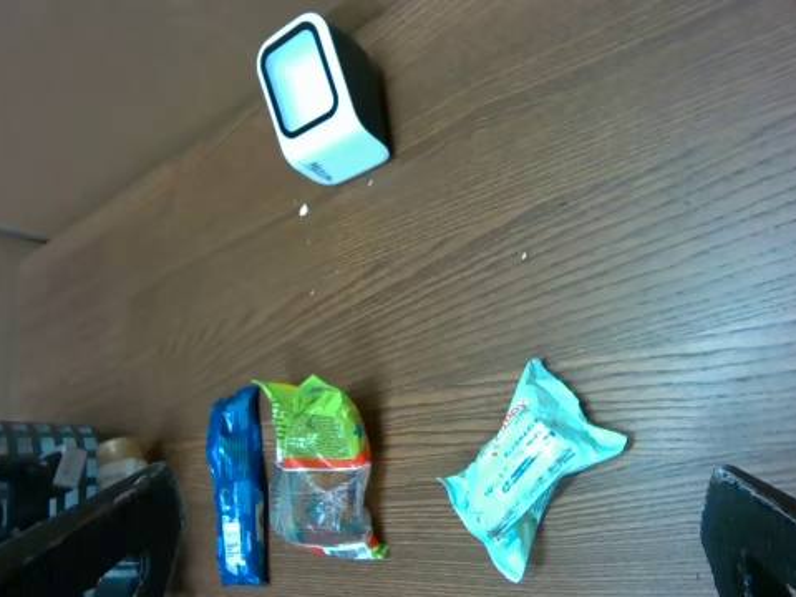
Please find the distance between the packet @ 549,445 and the gripper's fingertips. (Unit: cm) No need to be exact. Spell it out. twenty-six centimetres
